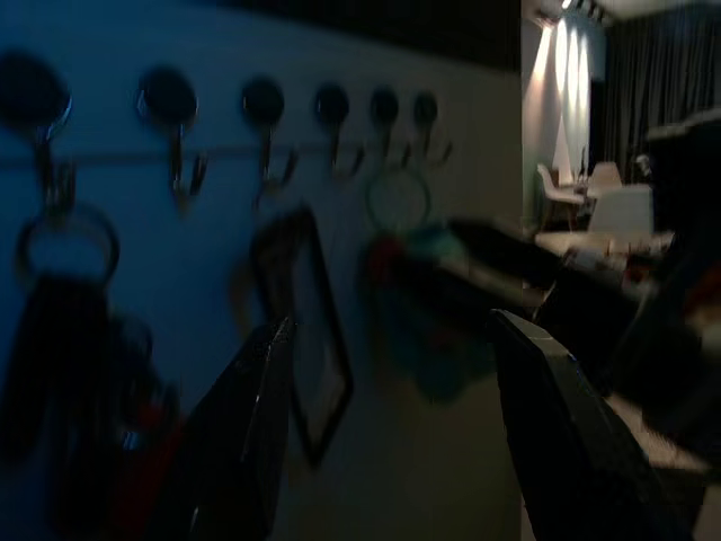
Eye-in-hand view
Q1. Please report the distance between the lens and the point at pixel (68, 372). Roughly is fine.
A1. The distance from the camera to the point at pixel (68, 372) comes out to 134 millimetres.

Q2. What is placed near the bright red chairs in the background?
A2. The chairs are white, not red.

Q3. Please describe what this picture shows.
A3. A dark gripper is positioned before a row of wall hooks holding several hanging items in a dimly lit room, with a brighter seating area in the background.

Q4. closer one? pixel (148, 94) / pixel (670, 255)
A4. Looking at pixel (148, 94) and pixel (670, 255), the camera sits closer to pixel (148, 94).

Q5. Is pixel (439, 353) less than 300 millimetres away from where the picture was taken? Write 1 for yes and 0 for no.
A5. 1

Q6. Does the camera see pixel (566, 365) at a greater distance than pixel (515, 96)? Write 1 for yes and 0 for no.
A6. 0

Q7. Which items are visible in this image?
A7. Metal hooks, key rings, a dark-framed hanging object, a teal hanging item, gripper fingers, chairs and a dark curtain are visible.

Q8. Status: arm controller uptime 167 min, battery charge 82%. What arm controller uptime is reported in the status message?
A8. 167 min

